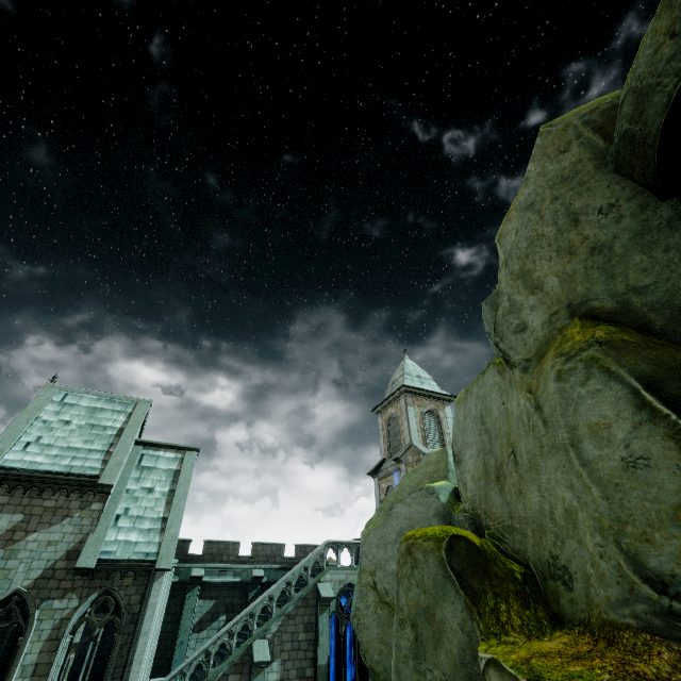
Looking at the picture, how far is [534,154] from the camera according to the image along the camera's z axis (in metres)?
4.82

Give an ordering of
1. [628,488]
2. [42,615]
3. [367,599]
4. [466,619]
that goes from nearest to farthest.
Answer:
[628,488], [466,619], [367,599], [42,615]

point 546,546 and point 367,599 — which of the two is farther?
point 367,599

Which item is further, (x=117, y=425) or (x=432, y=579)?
(x=117, y=425)

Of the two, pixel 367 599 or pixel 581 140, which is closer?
pixel 581 140

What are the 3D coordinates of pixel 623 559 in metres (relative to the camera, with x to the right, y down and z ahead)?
(1.90, 1.47, 2.29)

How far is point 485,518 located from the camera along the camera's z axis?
4.54m

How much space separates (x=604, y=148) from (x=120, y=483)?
2226 centimetres

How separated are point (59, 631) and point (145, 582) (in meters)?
3.06

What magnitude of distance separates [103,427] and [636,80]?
2335cm

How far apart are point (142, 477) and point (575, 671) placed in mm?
21408

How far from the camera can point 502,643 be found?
2691 millimetres

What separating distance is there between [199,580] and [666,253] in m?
22.9

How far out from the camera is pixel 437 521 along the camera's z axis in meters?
9.77

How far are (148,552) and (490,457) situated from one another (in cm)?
1748

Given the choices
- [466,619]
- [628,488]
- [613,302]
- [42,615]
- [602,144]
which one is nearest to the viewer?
[628,488]

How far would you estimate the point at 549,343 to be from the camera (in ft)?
12.8

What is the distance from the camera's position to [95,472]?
16.4 metres

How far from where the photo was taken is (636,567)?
2203mm

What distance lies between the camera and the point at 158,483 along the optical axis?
18.7 m

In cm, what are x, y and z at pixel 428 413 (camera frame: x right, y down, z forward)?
(760, 631, 2947)

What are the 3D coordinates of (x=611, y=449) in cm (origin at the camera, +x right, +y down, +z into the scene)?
(210, 85, 264)

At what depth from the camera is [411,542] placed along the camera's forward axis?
3.94 metres
